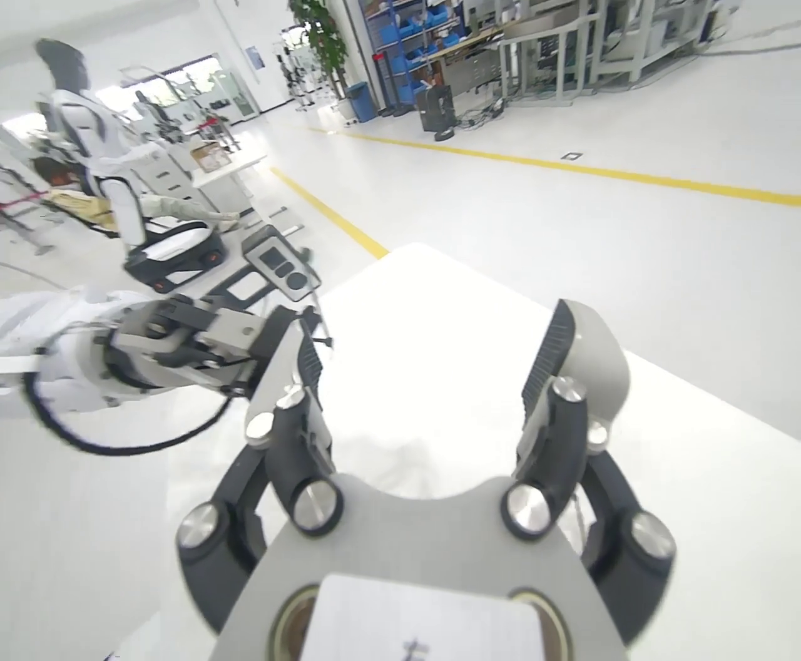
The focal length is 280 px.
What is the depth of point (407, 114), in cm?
445.5
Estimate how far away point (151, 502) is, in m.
1.19
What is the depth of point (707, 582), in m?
0.22
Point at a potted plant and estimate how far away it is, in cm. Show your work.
Position in the image: (322, 38)
Edge pixels: (313, 49), (341, 36)
Apparent span = sqrt((341 - 313)^2 + (49 - 36)^2) = 31 px
Real span: about 47.6 cm
Distance = focal length * real span / apparent span = 280 * 47.6 / 31 = 429.9 cm
